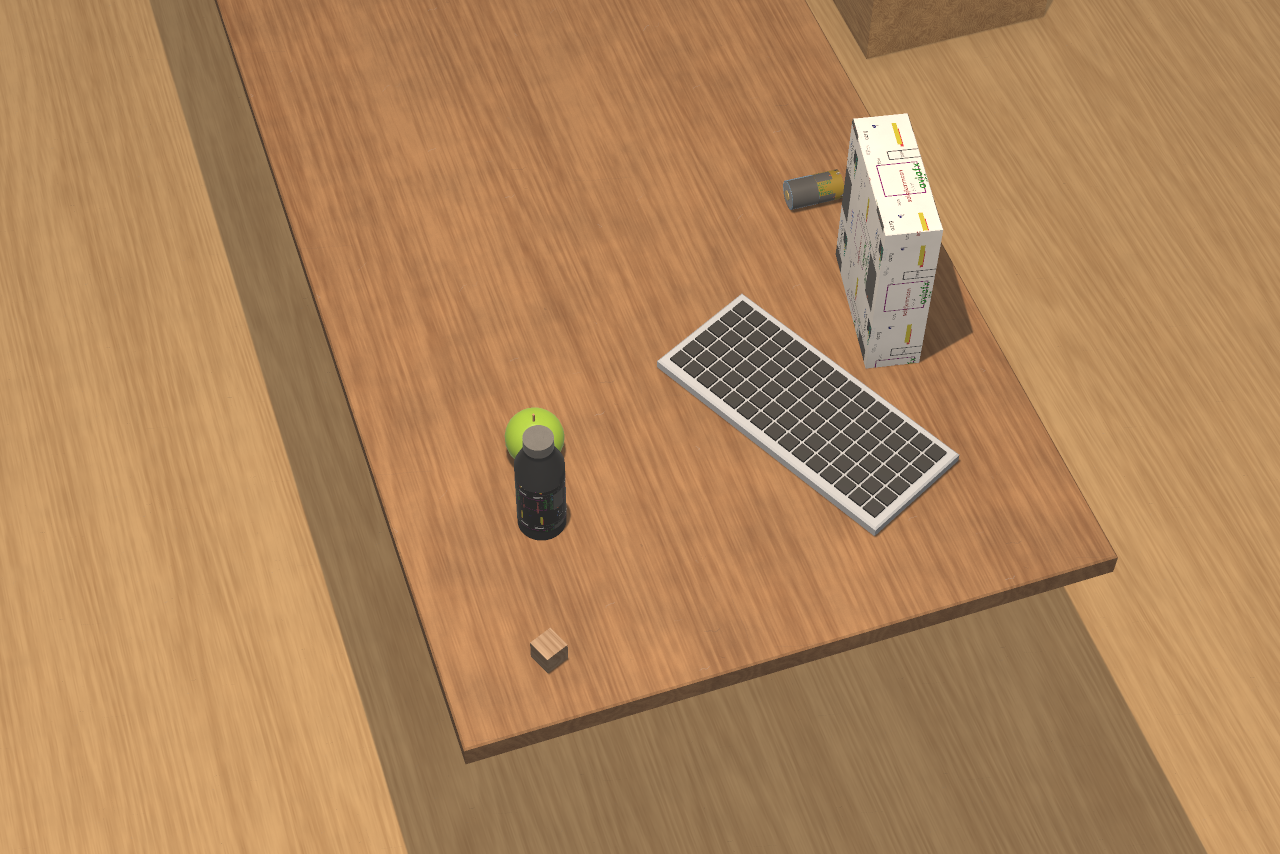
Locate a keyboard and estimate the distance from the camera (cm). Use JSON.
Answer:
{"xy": [808, 413], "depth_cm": 222.9}

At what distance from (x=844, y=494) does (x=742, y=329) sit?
230 mm

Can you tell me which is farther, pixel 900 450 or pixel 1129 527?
pixel 1129 527

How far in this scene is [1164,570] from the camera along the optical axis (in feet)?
10.196

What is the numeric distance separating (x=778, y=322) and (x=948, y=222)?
4.157 feet

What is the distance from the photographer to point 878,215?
2135 mm

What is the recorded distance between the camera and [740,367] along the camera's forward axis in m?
2.260

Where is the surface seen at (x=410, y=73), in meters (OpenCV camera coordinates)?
(-0.268, -0.412, 2.535)

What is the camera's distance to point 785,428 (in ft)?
7.274

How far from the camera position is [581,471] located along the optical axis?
7.220ft

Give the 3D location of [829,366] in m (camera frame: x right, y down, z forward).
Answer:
(0.197, -0.063, 2.262)

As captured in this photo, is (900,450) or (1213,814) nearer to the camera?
(900,450)

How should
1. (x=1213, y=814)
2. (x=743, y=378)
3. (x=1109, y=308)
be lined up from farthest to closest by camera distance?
(x=1109, y=308) → (x=1213, y=814) → (x=743, y=378)

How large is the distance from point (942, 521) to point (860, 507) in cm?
8.4

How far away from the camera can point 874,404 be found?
2.233 m

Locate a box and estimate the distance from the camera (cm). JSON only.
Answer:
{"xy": [887, 240], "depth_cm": 211.9}

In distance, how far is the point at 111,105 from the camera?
3.636 metres

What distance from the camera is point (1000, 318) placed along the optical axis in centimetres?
338.1

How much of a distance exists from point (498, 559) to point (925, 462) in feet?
1.444
